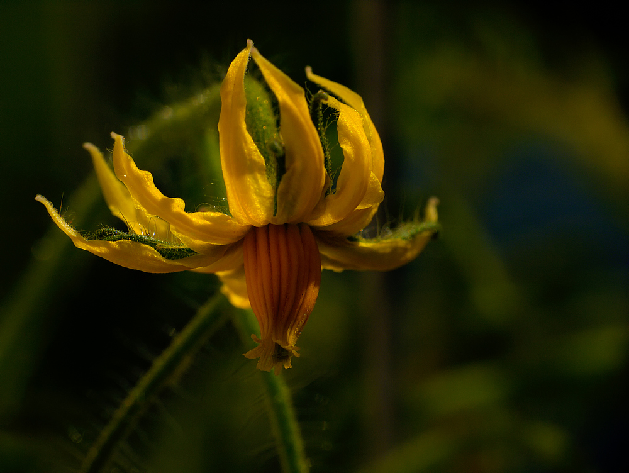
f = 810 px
Input: In the real world, how wide is the yellow flower at (262, 207)? Roughly is fine.
Output: ~22 mm
Input: I want to know how far the yellow petal at (129, 250) is from the camera. Roughly is fine.
Output: ~46 mm
Input: I want to know how far the ridged orange anther cone is from the camera. Roughly is fine.
Output: ~49 mm
Input: Tell me the distance between the ridged orange anther cone at (280, 289) and the yellow flower at (262, 207). Roughly is fine.
Output: ~5 mm
Input: Where along the depth axis is the green sepal at (265, 129), counting from the camera? Roughly is fine.
Output: ~47 mm
Input: From the camera, how far is the yellow flower at (262, 207)? Roughly is fine.
Output: ~47 mm
